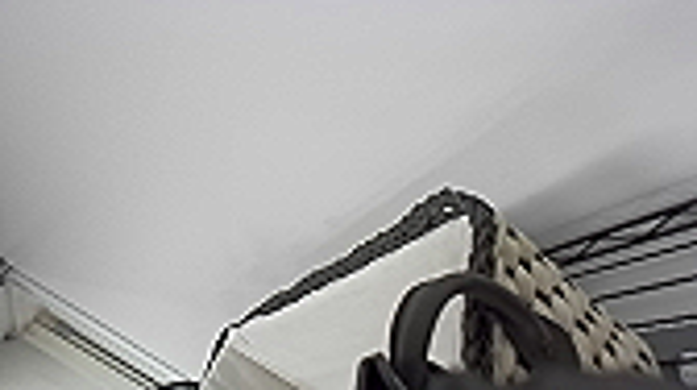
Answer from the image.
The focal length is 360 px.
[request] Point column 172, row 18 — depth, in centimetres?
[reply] 41.4
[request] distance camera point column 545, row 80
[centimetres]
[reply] 31.2
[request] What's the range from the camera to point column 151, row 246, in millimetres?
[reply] 784
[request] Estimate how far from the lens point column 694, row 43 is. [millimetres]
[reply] 261
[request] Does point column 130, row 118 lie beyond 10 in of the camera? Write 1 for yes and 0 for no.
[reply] 1
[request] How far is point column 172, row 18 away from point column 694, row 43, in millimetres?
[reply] 484
